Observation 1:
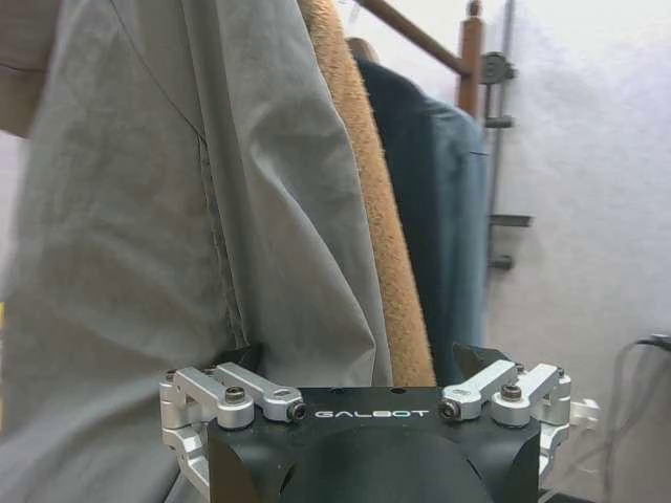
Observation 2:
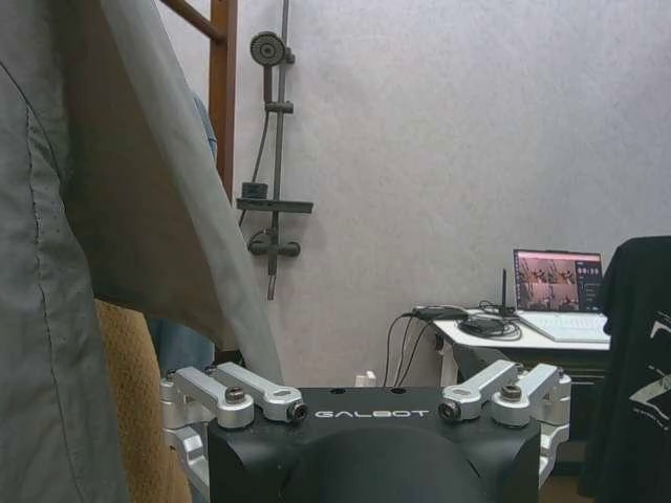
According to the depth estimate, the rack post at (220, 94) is 0.78 m from the camera.
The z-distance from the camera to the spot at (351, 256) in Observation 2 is 1.68 m.
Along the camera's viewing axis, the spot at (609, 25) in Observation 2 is 1.67 m out.
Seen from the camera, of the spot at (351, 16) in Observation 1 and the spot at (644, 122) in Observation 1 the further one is the spot at (351, 16) in Observation 1.
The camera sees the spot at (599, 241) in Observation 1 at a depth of 1.53 m.
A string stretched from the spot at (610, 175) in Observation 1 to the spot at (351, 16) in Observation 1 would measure 1.21 m.
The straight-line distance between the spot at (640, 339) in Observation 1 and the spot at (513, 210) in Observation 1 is 0.64 m.
